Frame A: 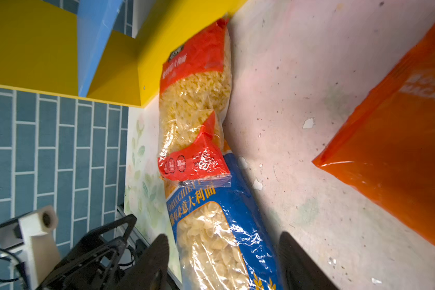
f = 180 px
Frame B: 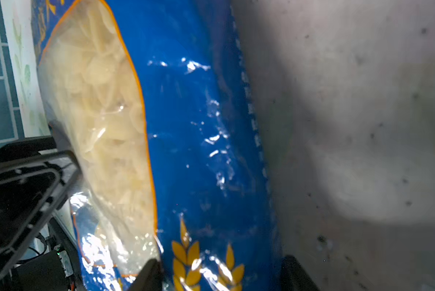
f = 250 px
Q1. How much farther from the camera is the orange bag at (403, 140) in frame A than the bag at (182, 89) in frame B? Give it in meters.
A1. 0.032 m

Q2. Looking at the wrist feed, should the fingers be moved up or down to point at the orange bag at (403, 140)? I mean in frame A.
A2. Up

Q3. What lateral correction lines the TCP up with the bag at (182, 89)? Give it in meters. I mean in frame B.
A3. Left: 0.009 m

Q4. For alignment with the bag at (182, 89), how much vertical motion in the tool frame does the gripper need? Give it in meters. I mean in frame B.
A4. Up: 0.063 m

